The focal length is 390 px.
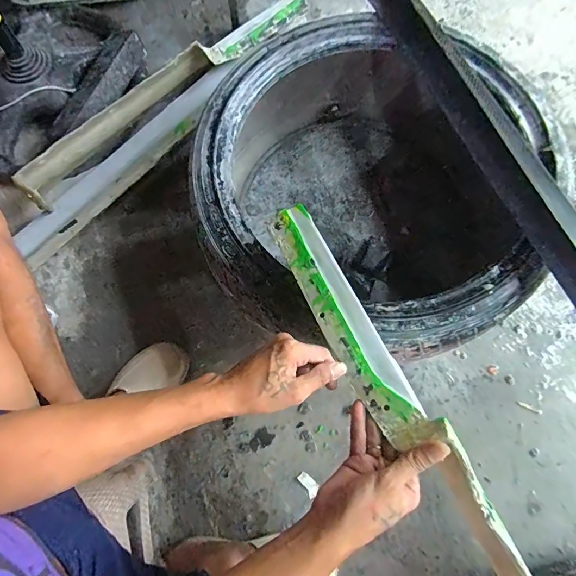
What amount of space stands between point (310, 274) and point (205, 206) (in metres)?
0.219

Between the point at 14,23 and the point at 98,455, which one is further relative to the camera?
the point at 14,23

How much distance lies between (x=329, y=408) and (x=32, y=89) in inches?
36.52

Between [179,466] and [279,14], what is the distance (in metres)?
1.003

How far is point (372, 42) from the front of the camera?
696mm

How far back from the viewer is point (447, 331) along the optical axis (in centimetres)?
53.3

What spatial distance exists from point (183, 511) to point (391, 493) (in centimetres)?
47.0

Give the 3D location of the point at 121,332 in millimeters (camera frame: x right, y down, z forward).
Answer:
(-338, 92, 758)

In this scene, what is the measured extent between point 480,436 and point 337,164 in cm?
62.0

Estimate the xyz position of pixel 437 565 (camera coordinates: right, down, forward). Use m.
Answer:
(0.252, 0.470, 0.647)

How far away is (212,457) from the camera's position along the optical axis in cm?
68.8

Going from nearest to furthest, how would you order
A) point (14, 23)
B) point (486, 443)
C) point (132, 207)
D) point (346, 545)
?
point (346, 545)
point (486, 443)
point (132, 207)
point (14, 23)

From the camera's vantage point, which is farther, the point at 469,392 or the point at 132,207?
the point at 132,207

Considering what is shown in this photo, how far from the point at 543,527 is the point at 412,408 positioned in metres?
0.510

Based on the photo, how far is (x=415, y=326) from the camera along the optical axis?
529 millimetres

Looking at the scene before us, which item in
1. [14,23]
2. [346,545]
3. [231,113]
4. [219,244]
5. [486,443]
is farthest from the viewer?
[14,23]

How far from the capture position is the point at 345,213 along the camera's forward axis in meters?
0.842

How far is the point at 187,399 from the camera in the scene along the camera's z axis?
0.375m

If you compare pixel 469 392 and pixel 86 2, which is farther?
pixel 86 2

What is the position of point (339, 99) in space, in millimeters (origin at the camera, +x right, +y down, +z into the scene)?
(109, -405, 854)

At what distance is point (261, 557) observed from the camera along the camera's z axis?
342mm

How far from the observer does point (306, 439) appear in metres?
0.702

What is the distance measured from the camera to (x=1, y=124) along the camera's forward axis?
0.830 meters
